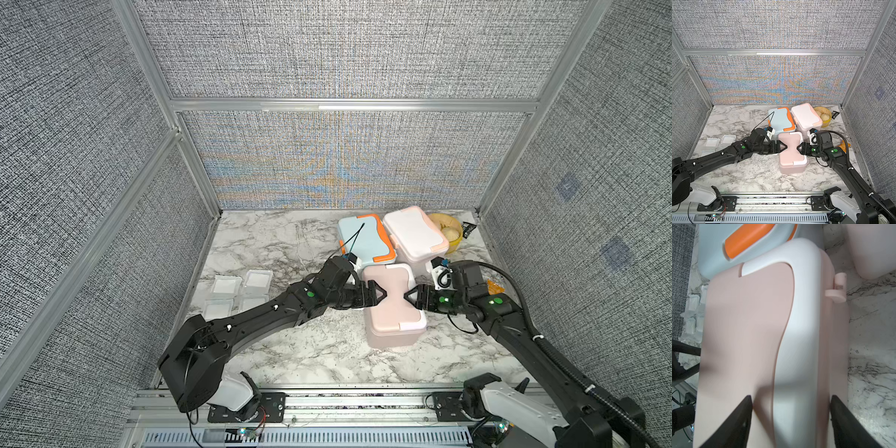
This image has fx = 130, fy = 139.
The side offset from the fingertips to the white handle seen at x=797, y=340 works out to 3 mm right.
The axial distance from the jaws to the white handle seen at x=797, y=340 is 14 mm.
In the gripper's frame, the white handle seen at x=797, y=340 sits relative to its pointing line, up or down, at 44 mm up.
